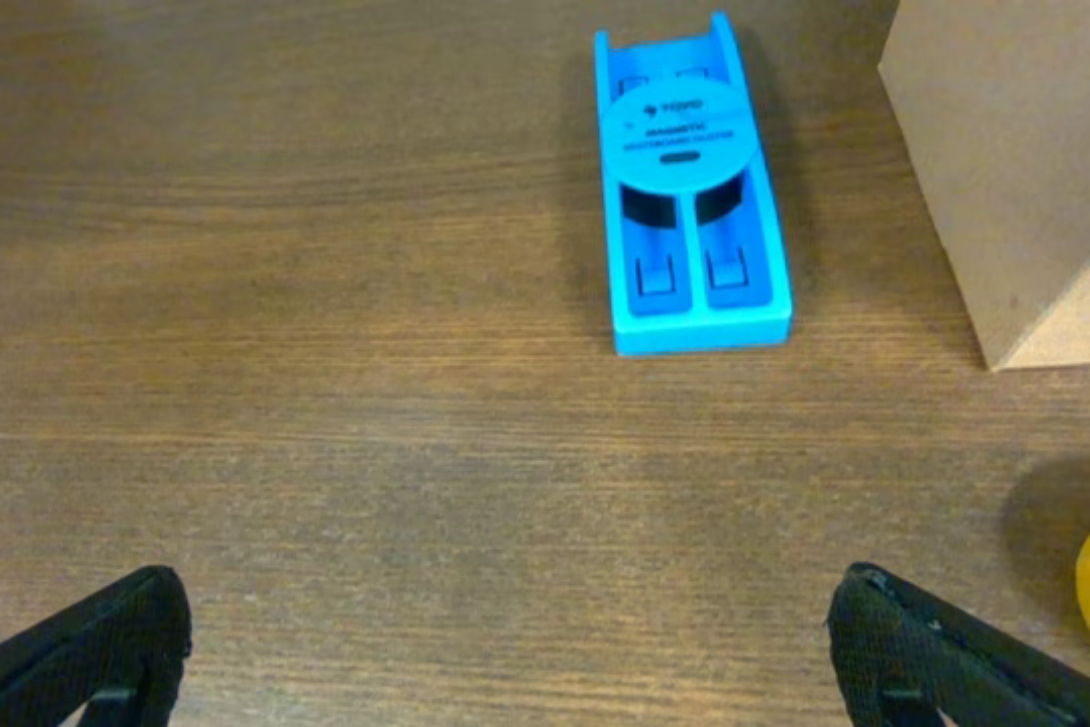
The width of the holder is 5.2cm.
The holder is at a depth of 20.8cm.
